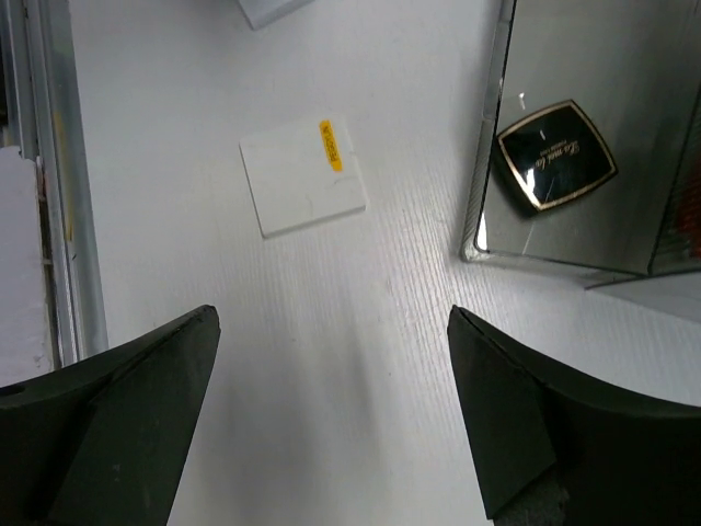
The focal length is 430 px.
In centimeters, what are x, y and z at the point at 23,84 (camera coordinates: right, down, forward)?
(-26.6, -15.0, 34.5)

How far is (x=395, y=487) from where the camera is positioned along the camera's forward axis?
0.29 m

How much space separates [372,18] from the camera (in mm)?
335

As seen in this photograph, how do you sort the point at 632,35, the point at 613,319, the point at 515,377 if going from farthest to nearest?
the point at 632,35
the point at 613,319
the point at 515,377

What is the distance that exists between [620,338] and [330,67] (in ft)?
0.95

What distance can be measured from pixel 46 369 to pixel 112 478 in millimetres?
280

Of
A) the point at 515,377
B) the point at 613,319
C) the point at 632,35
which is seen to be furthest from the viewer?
the point at 632,35

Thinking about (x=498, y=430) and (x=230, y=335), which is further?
(x=230, y=335)

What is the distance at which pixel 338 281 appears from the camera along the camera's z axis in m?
0.31

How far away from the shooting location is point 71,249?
0.33 metres

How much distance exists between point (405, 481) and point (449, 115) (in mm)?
264

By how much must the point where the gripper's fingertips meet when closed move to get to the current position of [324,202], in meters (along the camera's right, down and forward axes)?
(-0.012, -0.064, 0.157)

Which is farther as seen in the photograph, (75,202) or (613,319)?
(75,202)

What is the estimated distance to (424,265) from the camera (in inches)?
12.14

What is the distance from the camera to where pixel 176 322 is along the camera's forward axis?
125mm

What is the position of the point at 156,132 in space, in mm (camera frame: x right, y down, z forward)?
(-151, -107, 330)

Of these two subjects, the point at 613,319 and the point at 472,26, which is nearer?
the point at 613,319

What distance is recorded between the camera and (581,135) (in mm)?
290

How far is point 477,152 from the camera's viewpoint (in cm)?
31.8

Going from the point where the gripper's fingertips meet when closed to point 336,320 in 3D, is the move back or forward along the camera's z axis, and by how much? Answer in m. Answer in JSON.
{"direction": "forward", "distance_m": 0.156}

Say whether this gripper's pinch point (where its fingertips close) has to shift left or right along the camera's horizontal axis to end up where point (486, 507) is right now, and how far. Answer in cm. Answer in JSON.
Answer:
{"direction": "right", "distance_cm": 4.2}

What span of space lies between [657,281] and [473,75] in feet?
0.64

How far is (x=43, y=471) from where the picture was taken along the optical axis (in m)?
0.07

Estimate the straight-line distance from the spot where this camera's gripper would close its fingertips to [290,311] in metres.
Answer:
0.16

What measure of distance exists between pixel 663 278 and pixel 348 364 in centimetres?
19.4

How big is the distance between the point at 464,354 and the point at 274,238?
21.0cm

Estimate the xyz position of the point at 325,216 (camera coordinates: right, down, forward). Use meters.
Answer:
(-0.018, -0.038, 0.306)
